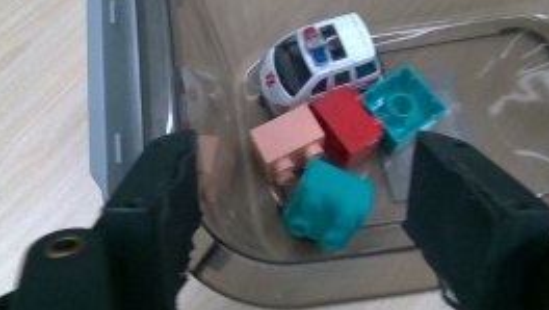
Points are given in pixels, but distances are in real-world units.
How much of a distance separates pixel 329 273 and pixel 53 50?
0.25 metres

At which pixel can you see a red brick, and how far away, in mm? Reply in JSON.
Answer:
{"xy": [346, 123], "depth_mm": 219}

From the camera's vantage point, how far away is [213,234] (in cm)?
9.7

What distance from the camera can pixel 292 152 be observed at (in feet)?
0.71

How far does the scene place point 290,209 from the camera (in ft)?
0.72

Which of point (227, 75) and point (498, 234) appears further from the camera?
point (227, 75)

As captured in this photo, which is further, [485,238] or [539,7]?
[539,7]

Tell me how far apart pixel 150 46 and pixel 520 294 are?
110 millimetres

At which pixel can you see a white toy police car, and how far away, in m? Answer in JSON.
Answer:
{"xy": [323, 55], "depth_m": 0.222}

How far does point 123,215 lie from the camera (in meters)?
0.07

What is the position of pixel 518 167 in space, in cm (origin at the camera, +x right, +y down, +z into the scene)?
(12.9, 0.7, 24.1)

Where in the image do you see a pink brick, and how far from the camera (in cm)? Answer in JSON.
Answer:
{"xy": [290, 144], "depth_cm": 21.6}

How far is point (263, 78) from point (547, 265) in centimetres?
19.1

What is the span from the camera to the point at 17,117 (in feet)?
0.88

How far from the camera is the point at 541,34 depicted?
26.6cm

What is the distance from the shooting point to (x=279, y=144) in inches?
8.52

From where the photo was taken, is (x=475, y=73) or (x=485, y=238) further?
(x=475, y=73)

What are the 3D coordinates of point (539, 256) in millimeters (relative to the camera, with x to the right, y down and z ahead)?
(43, 16, 73)

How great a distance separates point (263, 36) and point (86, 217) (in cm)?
14.7

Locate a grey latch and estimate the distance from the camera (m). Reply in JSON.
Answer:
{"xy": [109, 90], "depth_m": 0.146}

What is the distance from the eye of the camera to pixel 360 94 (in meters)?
0.23
